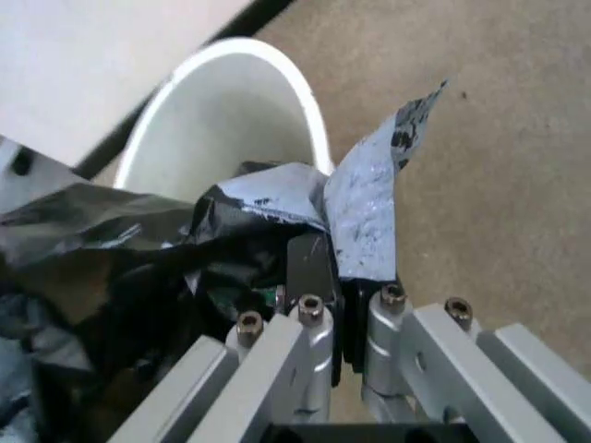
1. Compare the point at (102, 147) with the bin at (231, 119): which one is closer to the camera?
bin at (231, 119)
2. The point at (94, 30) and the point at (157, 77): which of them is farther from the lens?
point at (157, 77)
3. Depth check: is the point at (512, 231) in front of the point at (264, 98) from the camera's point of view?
no
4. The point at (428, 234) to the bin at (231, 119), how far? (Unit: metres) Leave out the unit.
0.296
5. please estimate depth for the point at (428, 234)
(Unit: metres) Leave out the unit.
0.425
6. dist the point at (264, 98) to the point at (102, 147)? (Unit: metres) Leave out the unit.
0.667
